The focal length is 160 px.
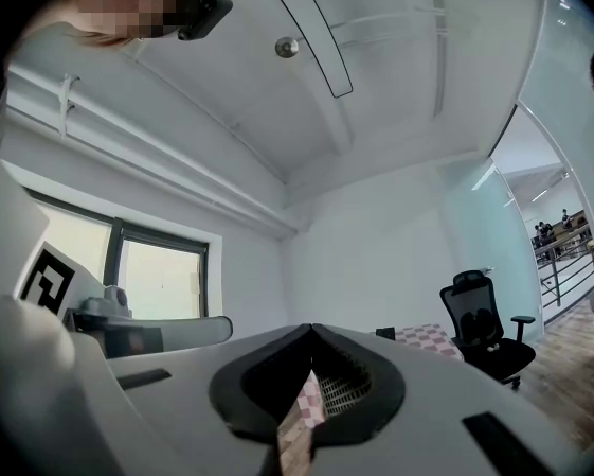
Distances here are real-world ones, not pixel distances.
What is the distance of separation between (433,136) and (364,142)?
112.7 centimetres

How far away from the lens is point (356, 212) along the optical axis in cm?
199.5

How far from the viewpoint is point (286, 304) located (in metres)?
2.192

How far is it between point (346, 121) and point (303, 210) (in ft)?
5.098

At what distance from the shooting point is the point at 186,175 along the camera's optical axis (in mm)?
1110

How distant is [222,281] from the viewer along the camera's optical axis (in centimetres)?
150.4

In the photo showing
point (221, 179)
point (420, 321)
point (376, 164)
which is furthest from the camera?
point (376, 164)

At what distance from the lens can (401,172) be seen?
5.868 feet

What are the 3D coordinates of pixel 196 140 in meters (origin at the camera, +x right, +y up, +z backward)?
(-1.170, 1.117, -1.552)

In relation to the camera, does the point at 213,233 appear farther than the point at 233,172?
No

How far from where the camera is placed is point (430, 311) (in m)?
1.280

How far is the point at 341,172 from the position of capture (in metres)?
2.370

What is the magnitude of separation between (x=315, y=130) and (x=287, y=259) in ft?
6.639

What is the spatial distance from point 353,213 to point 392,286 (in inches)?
40.79

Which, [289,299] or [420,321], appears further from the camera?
[289,299]

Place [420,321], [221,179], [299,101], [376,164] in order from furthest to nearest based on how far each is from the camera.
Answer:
[376,164], [299,101], [420,321], [221,179]

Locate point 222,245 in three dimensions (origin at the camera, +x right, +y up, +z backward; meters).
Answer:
(-0.787, -0.075, -1.637)

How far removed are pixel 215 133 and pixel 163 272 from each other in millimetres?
1777

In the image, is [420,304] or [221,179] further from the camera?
[420,304]

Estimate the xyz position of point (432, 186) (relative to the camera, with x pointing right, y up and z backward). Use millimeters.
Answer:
(1655, 665, -1538)

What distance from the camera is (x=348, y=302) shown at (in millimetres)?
1773

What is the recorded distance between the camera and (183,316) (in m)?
1.325

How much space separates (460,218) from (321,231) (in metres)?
1.763
